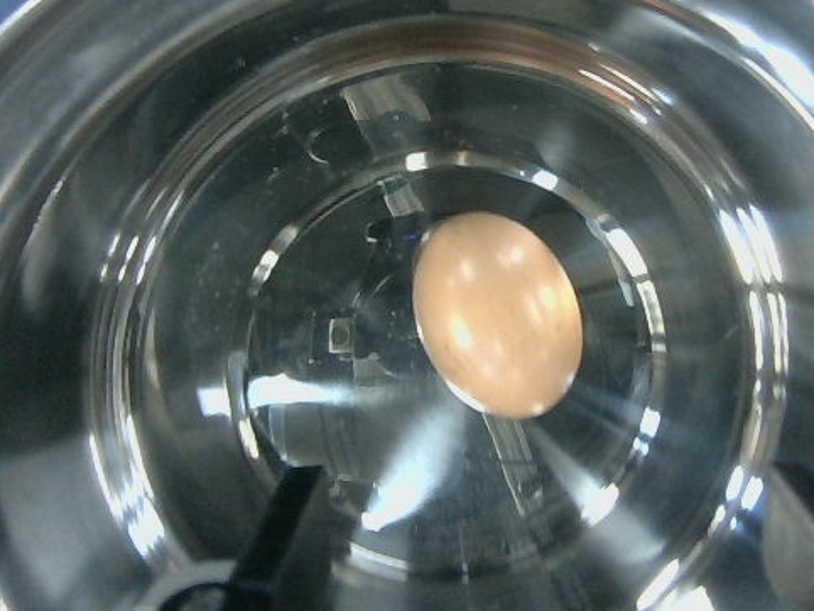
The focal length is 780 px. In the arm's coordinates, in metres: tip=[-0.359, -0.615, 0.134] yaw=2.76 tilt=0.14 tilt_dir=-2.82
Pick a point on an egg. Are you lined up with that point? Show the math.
Egg: pixel (499, 316)
Spot straight below the gripper: (496, 391)
Gap right in the picture ≈ 0.001 m
Gap up in the picture ≈ 0.024 m
Picture right, in the arm's axes = (cos(yaw), sin(yaw)) = (cos(2.76), sin(2.76)) = (-0.928, 0.372)
Picture up, in the arm's axes = (-sin(yaw), cos(yaw)) = (-0.372, -0.928)
Move = gap right · picture right + gap up · picture up = 0.001 · (-0.928, 0.372) + 0.024 · (-0.372, -0.928) = (-0.010, -0.022) m
Goal = tip + move = (-0.359, -0.615) + (-0.010, -0.022) = (-0.369, -0.637) m
Length of the move = √((-0.010)² + (-0.022)²) = 0.024 m
Lined up (within 0.02 m)? 0.024 ≥ 0.02, so no
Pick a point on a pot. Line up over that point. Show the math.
Pot: pixel (186, 58)
Spot straight below the gripper: (496, 391)
Gap right in the picture ≈ -0.072 m
Gap up in the picture ≈ 0.091 m
Picture right, in the arm's axes = (cos(yaw), sin(yaw)) = (cos(2.76), sin(2.76)) = (-0.928, 0.372)
Picture up, in the arm's axes = (-sin(yaw), cos(yaw)) = (-0.372, -0.928)
Move = gap right · picture right + gap up · picture up = -0.072 · (-0.928, 0.372) + 0.091 · (-0.372, -0.928) = (0.033, -0.111) m
Goal = tip + move = (-0.359, -0.615) + (0.033, -0.111) = (-0.326, -0.726) m
Length of the move = √(0.033² + (-0.111)²) = 0.116 m
Lined up before moving (within 0.02 m)? 0.116 ≥ 0.02, so no
